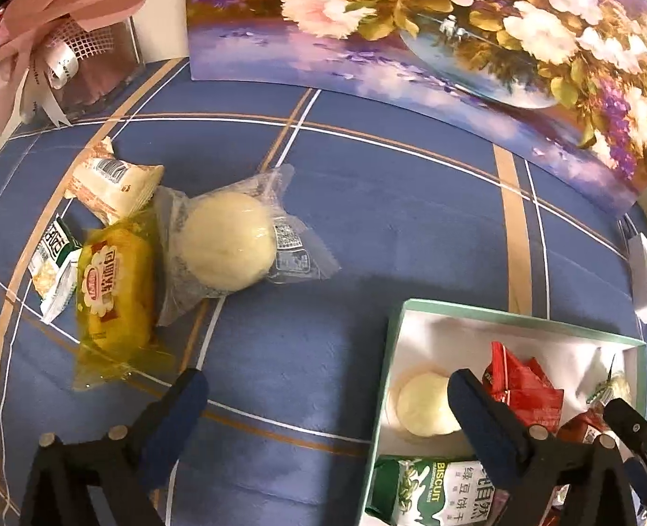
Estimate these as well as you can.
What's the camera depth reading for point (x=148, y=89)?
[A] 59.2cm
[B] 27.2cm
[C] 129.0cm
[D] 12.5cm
[B]
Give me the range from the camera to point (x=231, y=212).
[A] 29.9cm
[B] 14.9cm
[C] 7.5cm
[B]
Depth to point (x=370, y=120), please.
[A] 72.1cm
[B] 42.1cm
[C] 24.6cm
[C]
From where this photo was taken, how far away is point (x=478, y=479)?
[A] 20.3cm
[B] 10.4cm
[B]
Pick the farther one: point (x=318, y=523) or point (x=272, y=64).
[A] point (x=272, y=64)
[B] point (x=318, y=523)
[A]
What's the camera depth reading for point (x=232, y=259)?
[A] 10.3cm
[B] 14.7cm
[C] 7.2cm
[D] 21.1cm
[B]
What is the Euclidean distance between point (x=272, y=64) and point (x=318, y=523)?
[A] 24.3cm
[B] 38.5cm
[B]
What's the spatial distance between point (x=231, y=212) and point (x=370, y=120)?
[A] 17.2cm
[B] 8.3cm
[A]
